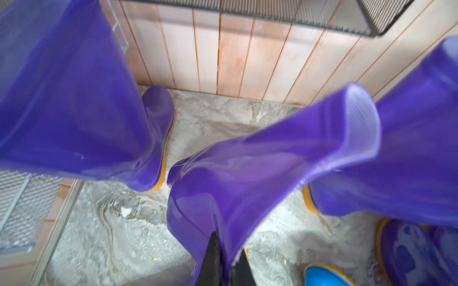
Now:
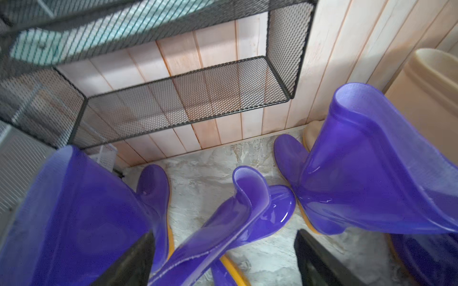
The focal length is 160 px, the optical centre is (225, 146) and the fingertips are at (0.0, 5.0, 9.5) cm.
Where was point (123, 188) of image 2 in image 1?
[131, 81]
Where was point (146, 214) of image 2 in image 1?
[149, 127]
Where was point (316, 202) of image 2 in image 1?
[338, 174]
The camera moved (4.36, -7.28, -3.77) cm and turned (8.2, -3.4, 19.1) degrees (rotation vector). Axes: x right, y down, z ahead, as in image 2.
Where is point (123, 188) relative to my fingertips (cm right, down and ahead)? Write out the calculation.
Match in image 1: (131, 81)
Lens distortion: small, but non-square pixels can throw off triangulation
Depth by eye: about 26.3 cm
Right of the camera: about -16.7 cm
Down from the camera: about 6.5 cm
Offset = (right, down, depth) - fingertips = (-16.7, 6.5, 26.3) - (0.0, 5.0, 9.5) = (-16.7, 1.5, 16.8) cm
Between the fingers? no
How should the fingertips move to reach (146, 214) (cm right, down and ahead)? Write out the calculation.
Match in image 1: (149, 127)
Lens distortion: small, but non-square pixels can throw off triangulation
Depth by eye: about 29.8 cm
Right of the camera: about -14.6 cm
Down from the camera: about 11.9 cm
Offset = (right, down, depth) - fingertips = (-14.6, 11.9, 29.8) - (0.0, 5.0, 9.5) = (-14.6, 6.9, 20.3) cm
Between the fingers? no
